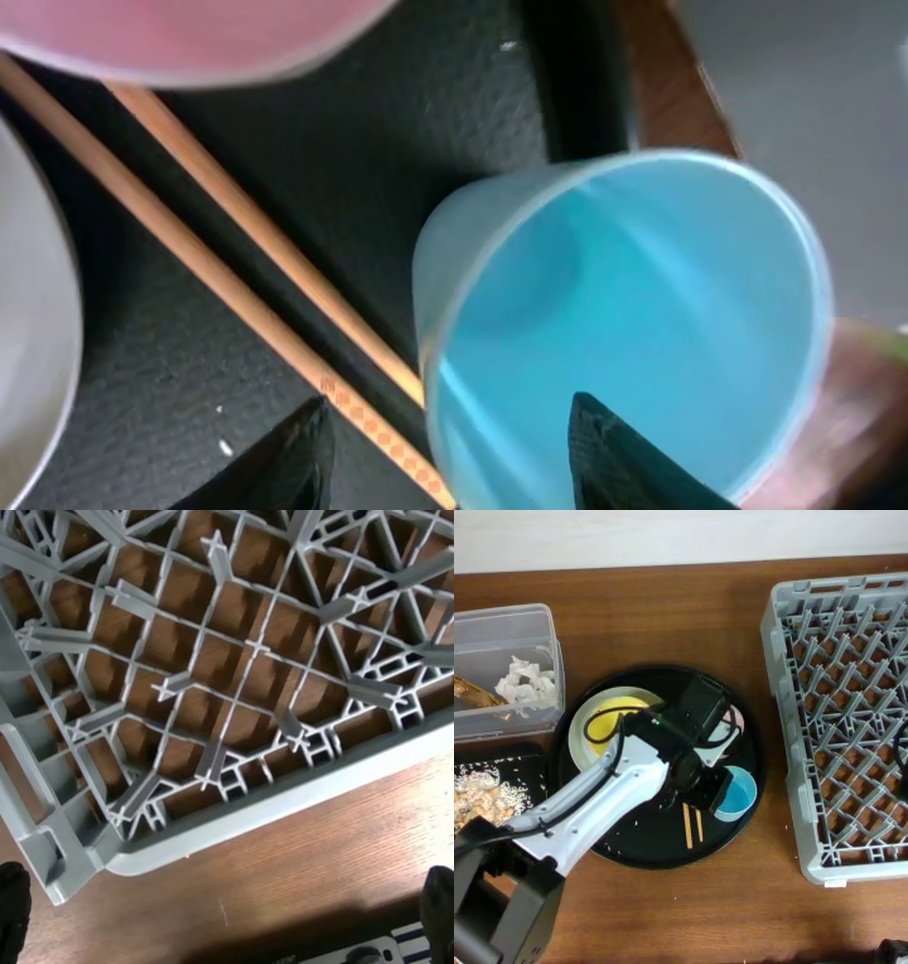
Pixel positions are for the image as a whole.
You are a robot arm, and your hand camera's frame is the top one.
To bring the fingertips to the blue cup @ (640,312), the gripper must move 5.3 centimetres right, 0.2 centimetres up and 3.8 centimetres forward.
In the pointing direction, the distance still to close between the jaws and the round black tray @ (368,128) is 7.7 centimetres.
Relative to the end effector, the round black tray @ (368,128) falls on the left.
